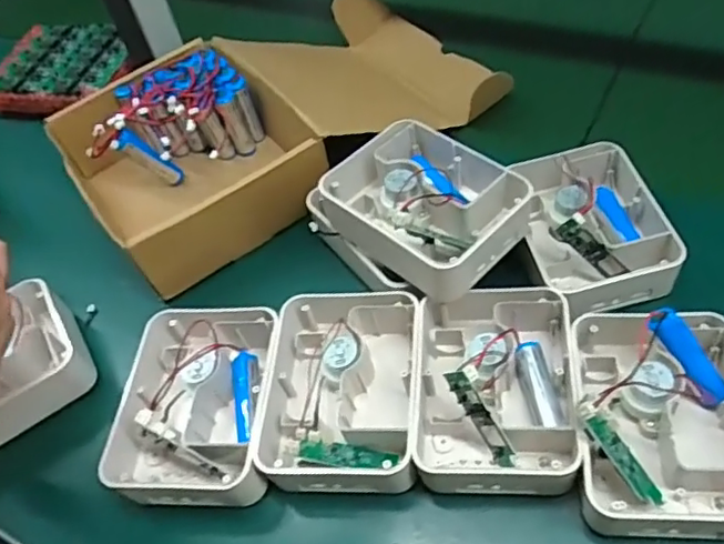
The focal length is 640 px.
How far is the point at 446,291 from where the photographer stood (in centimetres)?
42.3

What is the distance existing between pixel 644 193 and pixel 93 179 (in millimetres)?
502

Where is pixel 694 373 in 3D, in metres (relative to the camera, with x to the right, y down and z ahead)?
(0.197, 0.060, 0.370)

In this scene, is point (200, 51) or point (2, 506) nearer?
point (2, 506)

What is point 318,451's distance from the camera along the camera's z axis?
0.408m

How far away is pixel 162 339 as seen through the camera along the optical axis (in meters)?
0.474

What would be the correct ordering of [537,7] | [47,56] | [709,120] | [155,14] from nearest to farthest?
[709,120]
[155,14]
[47,56]
[537,7]

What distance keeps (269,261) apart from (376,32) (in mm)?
318

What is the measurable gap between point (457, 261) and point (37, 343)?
0.318 meters

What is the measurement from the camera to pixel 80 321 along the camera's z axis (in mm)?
539

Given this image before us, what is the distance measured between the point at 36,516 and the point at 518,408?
1.083ft

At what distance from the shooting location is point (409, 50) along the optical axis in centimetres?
69.4

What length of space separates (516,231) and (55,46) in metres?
0.574

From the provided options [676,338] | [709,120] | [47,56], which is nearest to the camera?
[676,338]

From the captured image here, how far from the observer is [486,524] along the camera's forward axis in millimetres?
392

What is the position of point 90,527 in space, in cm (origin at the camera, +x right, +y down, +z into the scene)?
(-17.9, 17.0, 44.0)

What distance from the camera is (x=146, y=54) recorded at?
0.657 meters

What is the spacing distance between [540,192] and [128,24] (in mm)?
427

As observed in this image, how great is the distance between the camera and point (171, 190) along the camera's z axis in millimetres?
616

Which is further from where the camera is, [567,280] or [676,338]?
[567,280]

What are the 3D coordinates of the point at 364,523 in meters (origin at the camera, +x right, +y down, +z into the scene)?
(0.002, 0.160, 0.410)

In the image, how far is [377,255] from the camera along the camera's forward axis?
1.509 feet

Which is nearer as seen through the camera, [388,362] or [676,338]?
[676,338]
